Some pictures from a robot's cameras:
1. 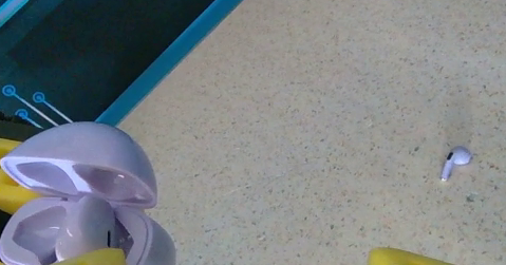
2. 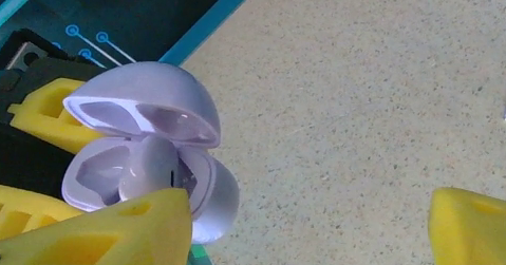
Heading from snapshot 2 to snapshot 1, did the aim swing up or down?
up
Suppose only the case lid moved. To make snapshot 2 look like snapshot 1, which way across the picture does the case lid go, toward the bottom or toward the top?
toward the bottom
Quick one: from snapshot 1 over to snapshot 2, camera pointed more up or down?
down
